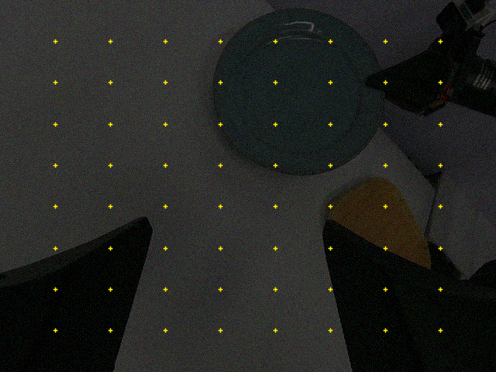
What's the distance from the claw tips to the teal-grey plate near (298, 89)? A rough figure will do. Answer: I'd put it at 30 cm.
